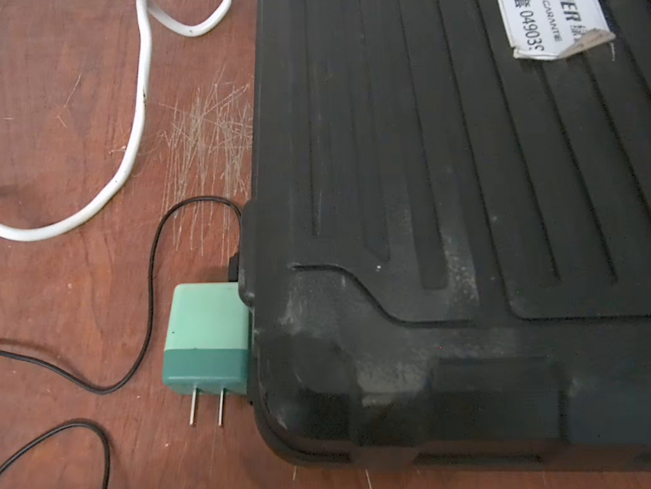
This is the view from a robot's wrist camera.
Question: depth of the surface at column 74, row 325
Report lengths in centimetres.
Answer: 21.1 centimetres

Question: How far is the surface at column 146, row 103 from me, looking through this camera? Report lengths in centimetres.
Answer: 27.8 centimetres

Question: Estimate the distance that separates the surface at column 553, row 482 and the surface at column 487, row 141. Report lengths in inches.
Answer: 5.1 inches

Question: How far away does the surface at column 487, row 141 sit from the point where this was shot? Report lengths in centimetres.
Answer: 17.4 centimetres

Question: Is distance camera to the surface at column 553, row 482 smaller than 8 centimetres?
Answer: Nope

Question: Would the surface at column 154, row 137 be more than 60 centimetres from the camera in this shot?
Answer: Nope

